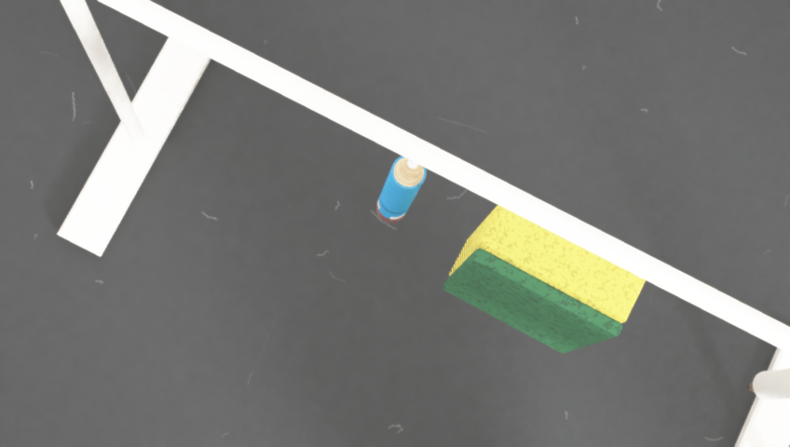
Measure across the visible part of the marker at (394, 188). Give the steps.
Physical span ≈ 1.5 cm
Edge pixels: (384, 183), (412, 198)
Span in the image = √((412 - 384)² + (198 - 183)²) = 32 px
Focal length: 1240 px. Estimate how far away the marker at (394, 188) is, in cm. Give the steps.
Depth = focal length · physical span / span in the image = 1240 · 1.5 / 32 = 58.1 cm
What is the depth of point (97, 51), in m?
0.62
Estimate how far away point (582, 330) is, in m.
0.55
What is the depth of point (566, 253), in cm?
53.3
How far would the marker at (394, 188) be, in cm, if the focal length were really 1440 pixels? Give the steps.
Depth = focal length · physical span / span in the image = 1440 · 1.5 / 32 = 67.5 cm
